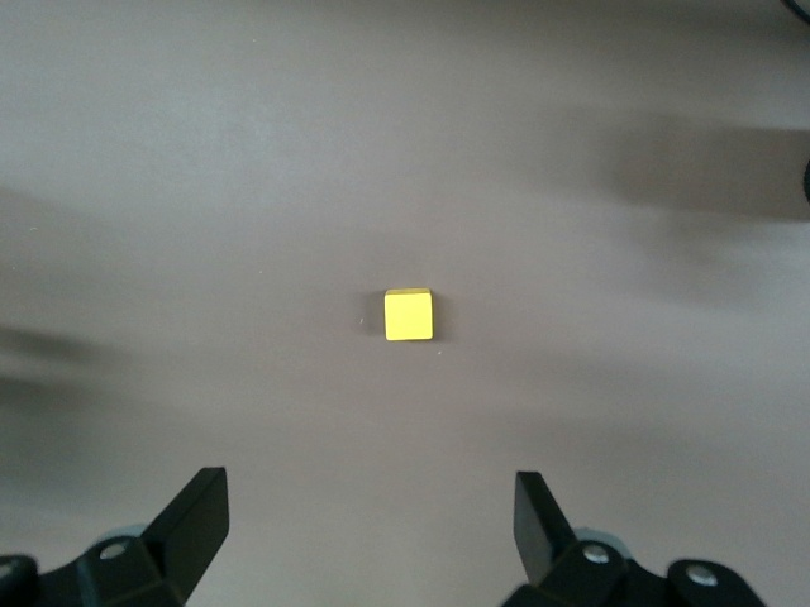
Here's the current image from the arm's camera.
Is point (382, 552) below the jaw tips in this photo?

Yes.

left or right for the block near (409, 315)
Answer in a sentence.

Relative to my fingers, the block near (409, 315) is on my right.

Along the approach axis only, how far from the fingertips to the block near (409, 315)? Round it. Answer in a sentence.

Looking down the gripper's axis, the fingertips are behind the block near (409, 315) by 14 inches.

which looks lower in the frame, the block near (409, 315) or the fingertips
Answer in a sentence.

In the frame, the fingertips appear lower than the block near (409, 315).

